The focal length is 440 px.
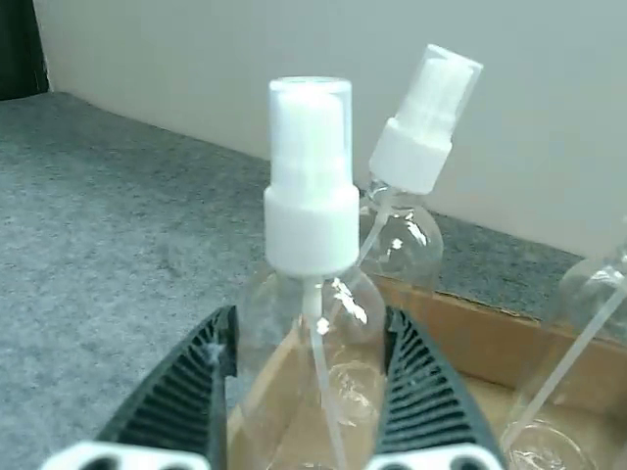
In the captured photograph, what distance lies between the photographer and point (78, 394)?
0.190m

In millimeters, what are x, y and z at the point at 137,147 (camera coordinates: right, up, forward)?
(-188, 89, 444)

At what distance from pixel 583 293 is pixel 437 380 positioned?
0.076 m

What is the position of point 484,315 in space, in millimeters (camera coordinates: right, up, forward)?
(72, -36, 200)

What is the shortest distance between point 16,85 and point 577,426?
2.180ft

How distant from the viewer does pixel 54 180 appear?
1.197 feet

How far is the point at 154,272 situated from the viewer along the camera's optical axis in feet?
0.881

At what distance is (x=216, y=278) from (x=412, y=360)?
7.34 inches

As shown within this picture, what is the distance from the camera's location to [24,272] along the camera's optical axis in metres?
0.258

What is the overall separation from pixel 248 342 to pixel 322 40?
322 millimetres

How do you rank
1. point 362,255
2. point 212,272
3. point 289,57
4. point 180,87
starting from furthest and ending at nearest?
point 180,87
point 289,57
point 212,272
point 362,255

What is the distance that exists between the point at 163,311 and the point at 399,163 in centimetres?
16.3

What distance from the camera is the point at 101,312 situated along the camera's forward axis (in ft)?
0.767

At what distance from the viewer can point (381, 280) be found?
16.2 cm

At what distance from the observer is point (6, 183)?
354 mm

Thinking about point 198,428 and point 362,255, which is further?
point 362,255

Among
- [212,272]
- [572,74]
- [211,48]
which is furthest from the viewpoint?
[211,48]

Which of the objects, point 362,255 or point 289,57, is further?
point 289,57

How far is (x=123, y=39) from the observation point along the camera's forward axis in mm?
485

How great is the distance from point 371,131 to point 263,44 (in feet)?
0.425

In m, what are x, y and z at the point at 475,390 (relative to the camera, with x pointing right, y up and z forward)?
(0.071, -0.072, 0.208)

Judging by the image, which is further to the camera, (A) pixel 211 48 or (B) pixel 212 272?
(A) pixel 211 48

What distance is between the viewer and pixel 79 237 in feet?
0.968
